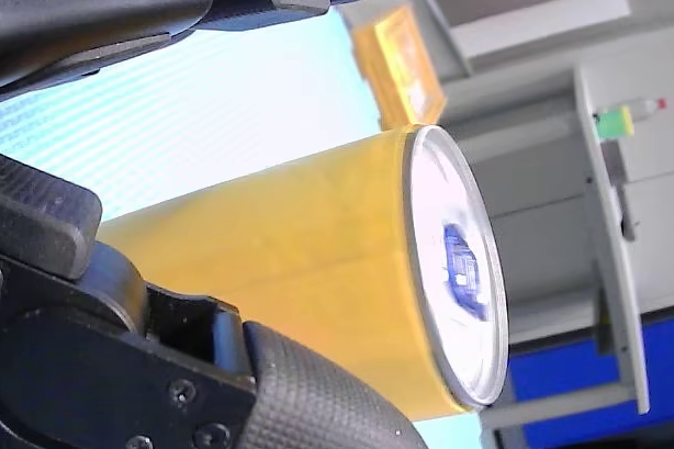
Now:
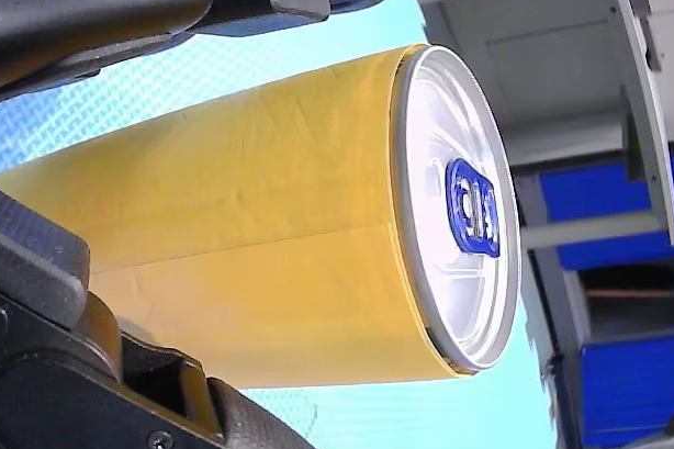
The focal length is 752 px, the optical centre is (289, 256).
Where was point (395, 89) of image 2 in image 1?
[402, 150]
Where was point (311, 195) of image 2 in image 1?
[330, 235]
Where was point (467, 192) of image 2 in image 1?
[459, 254]
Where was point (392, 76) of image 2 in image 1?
[399, 141]
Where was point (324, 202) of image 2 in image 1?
[341, 239]
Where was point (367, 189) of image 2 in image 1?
[379, 225]
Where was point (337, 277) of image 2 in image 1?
[351, 305]
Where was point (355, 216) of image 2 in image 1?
[368, 249]
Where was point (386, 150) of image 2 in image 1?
[396, 194]
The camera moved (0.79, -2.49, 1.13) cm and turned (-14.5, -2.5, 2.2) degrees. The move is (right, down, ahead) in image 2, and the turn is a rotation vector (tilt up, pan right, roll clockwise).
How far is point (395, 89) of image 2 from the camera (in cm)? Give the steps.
In image 1: (402, 150)
Lens distortion: small
Corrected for the turn = (402, 150) rotated by (14.5, 2.5, -2.2) degrees = (437, -63)
Shift in y = -63 − 89 = -152 px
Pixels from centre = -63 − 256 = -319 px
Depth = (focal length × move down − pixels from centre × move ahead) ÷ shift = (752 × (-2.49) − (-319) × 1.13) ÷ (-152) = (-1872.48 − (-360.47)) ÷ (-152) = -1512.01 ÷ (-152) = 9.9 cm
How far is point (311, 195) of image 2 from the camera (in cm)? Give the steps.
In image 1: (330, 235)
Lens distortion: small
Corrected for the turn = (330, 235) rotated by (14.5, 2.5, -2.2) degrees = (361, 36)
Shift in y = 36 − 195 = -159 px
Pixels from centre = 36 − 256 = -220 px
Depth = (focal length × move down − pixels from centre × move ahead) ÷ shift = (752 × (-2.49) − (-220) × 1.13) ÷ (-159) = (-1872.48 − (-248.6)) ÷ (-159) = -1623.88 ÷ (-159) = 10.2 cm
